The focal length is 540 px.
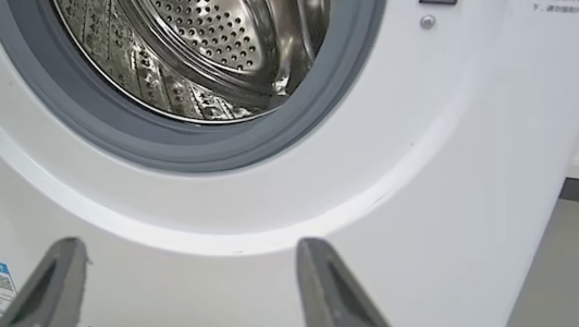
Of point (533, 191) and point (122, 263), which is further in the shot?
point (122, 263)

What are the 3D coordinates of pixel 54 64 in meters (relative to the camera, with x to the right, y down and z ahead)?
(-0.225, -0.097, 0.497)

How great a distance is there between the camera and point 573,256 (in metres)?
0.913

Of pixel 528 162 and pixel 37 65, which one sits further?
pixel 37 65

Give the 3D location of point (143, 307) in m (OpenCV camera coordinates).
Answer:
(-0.164, 0.162, 0.576)

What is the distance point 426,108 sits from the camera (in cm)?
40.7

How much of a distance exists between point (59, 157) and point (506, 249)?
40.8 cm

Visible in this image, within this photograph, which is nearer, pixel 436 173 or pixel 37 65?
pixel 436 173

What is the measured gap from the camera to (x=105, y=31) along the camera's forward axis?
0.749m

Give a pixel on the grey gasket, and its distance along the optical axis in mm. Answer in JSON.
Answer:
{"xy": [185, 146], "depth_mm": 478}

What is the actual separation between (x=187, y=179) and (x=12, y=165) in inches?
7.67

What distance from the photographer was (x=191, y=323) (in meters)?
0.565

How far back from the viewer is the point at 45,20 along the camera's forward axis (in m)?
0.503

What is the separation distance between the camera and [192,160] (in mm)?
480

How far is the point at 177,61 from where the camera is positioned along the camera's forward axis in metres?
0.804

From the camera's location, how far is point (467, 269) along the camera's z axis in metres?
0.446

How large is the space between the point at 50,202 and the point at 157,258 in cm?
12.9

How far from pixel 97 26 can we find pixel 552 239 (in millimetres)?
777
